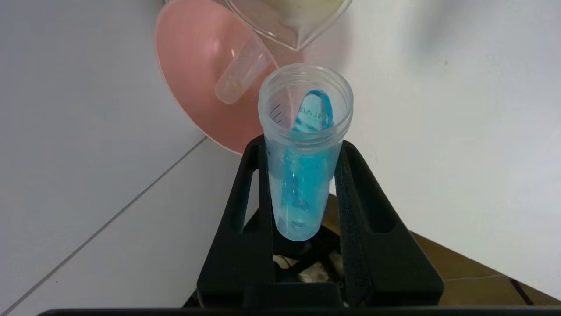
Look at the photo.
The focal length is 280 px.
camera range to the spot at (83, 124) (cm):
28.5
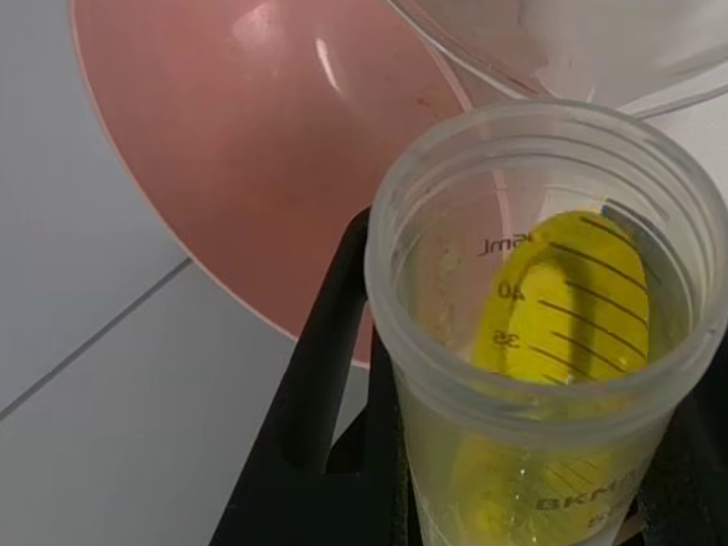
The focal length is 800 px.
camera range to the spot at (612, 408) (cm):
7.5
